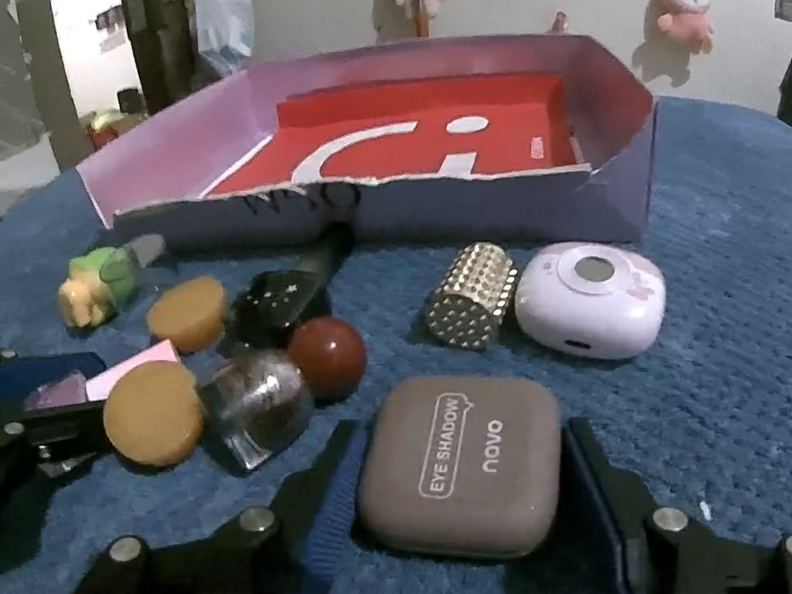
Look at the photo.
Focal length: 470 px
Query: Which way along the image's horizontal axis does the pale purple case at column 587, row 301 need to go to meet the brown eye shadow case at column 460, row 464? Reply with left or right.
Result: Left.
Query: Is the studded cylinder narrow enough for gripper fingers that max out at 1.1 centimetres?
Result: No.
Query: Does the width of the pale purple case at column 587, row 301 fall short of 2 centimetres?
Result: No.
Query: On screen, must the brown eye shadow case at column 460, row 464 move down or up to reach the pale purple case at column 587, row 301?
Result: Up.
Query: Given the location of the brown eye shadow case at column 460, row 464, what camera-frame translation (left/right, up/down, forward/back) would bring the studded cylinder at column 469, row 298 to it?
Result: 0.3 centimetres left, 4.0 centimetres down, 4.3 centimetres back.
